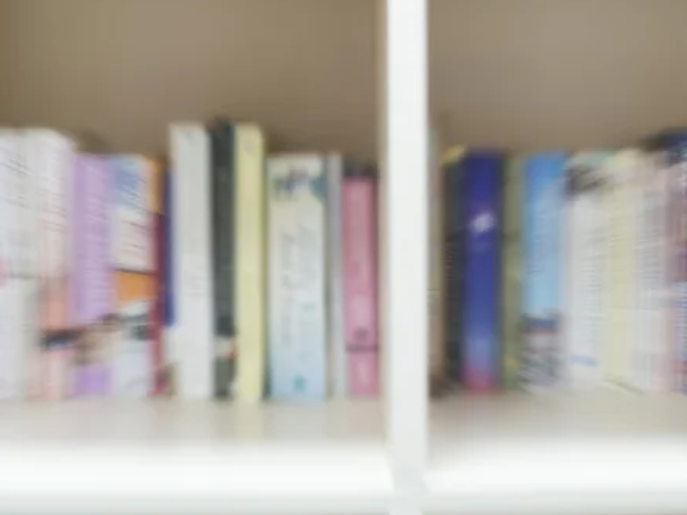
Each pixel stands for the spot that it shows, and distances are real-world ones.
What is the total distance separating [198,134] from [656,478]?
18.4 inches

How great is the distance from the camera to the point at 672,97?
1.10 meters

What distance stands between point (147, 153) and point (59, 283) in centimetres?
20

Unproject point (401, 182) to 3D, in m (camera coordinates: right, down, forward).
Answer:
(0.04, -0.05, 0.72)

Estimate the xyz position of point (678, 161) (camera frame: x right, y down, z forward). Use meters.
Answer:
(0.30, -0.09, 0.96)

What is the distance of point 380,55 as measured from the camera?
0.84 m

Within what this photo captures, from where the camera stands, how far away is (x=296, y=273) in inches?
36.3

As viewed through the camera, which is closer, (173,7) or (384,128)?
(384,128)

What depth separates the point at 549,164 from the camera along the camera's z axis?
0.96 metres

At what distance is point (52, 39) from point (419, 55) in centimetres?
50

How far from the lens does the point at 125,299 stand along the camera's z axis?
939 mm

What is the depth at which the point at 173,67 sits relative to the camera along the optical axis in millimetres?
1072

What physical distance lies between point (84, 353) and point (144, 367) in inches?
2.1

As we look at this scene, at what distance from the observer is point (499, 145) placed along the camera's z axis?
1087mm

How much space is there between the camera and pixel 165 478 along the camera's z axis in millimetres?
740

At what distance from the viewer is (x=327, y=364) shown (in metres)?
0.94

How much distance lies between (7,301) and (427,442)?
0.39 meters

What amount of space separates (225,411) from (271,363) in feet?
0.19

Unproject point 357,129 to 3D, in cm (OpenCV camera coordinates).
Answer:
(1, -13, 108)

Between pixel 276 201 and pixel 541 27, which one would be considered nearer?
pixel 276 201
